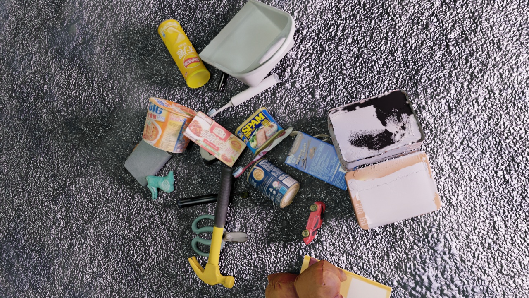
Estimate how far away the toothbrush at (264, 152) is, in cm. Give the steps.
Opposite edges: (233, 175), (291, 127)
Physical size parallel to the image plane ≈ 18.5 cm
Size in the image = √((291 − 233)² + (175 − 127)²) = 75 px
Focal length ≈ 380 px
Depth = focal length × physical size ÷ size in the image = 380 × 18.5 ÷ 75 = 93.7 cm
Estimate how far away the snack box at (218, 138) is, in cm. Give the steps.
Opposite edges: (190, 121), (239, 156)
Physical size parallel to the image plane ≈ 15.5 cm
Size in the image = √((239 − 190)² + (156 − 121)²) = 60 px
Depth = focal length × physical size ÷ size in the image = 380 × 15.5 ÷ 60 = 98.2 cm
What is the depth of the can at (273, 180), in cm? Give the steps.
Opposite edges: (252, 167), (293, 197)
Physical size parallel to the image plane ≈ 12.7 cm
Size in the image = √((293 − 252)² + (197 − 167)²) = 51 px
Depth = focal length × physical size ÷ size in the image = 380 × 12.7 ÷ 51 = 94.6 cm
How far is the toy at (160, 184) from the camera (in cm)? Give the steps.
Opposite edges: (147, 186), (174, 180)
Physical size parallel to the image plane ≈ 8.2 cm
Size in the image = √((174 − 147)² + (186 − 180)²) = 28 px
Depth = focal length × physical size ÷ size in the image = 380 × 8.2 ÷ 28 = 111.3 cm
